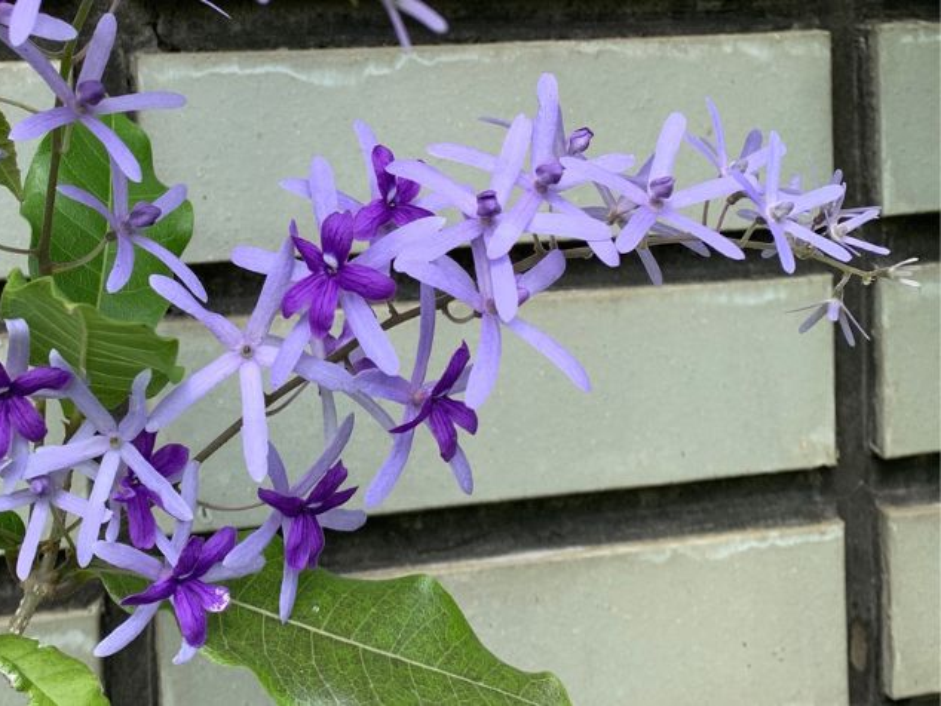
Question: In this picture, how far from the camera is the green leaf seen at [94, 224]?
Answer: ~42.0cm

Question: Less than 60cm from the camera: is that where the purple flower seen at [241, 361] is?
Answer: yes

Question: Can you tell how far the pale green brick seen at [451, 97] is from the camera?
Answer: ~53.7cm

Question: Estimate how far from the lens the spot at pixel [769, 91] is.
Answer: ~56.2cm

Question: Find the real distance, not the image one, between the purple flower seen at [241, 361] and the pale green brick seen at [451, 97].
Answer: ~21.0cm

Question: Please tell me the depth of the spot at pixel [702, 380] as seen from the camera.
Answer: ~56.8cm

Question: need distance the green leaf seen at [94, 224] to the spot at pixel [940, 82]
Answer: ~32.7cm

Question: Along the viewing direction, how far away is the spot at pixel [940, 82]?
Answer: ~57.2cm

